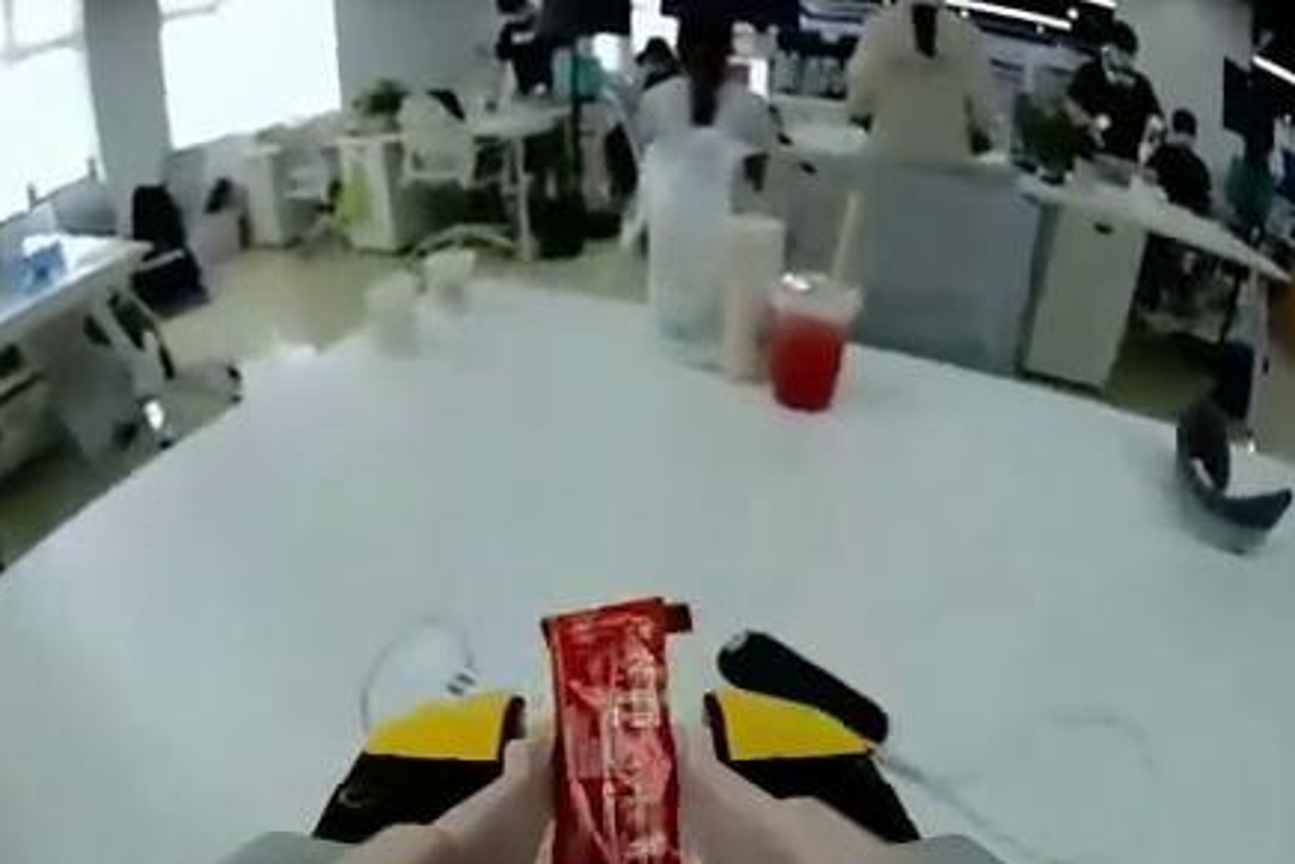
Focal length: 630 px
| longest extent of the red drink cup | 13 centimeters |
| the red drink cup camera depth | 58 centimeters |
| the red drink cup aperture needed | 7 centimeters |
